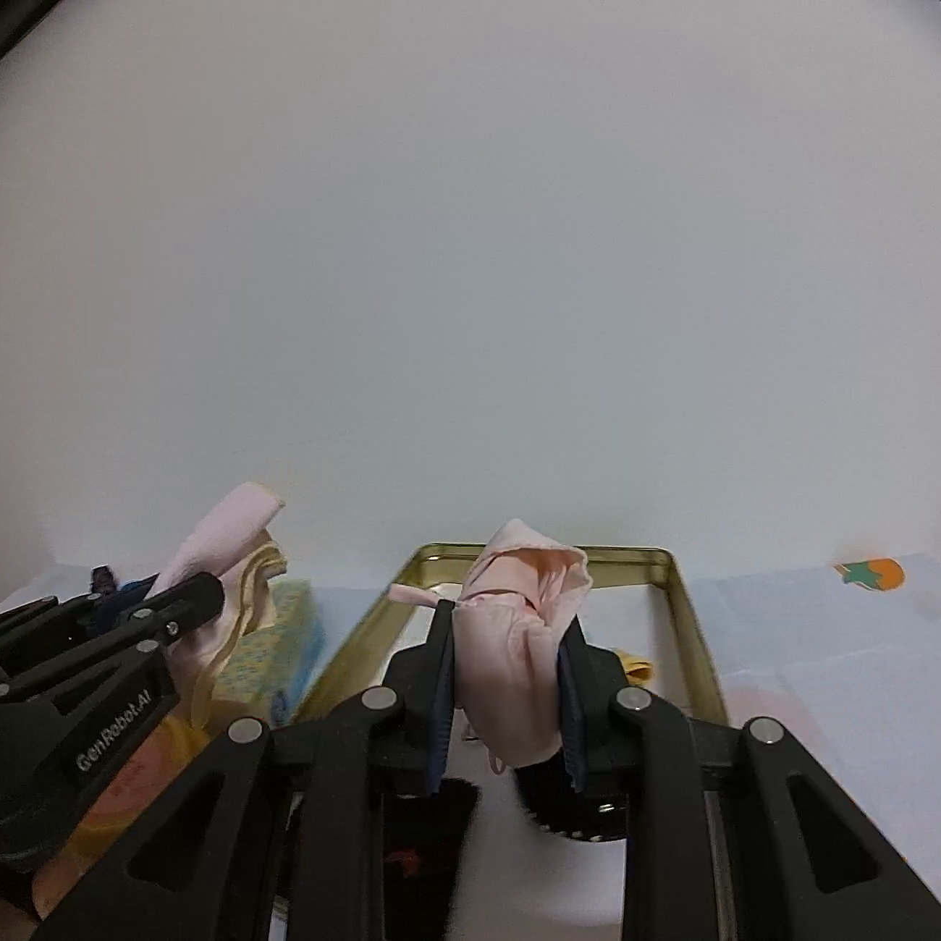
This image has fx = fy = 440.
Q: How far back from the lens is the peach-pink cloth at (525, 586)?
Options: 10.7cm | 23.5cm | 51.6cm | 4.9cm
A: 10.7cm
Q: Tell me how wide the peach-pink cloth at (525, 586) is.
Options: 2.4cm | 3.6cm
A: 2.4cm
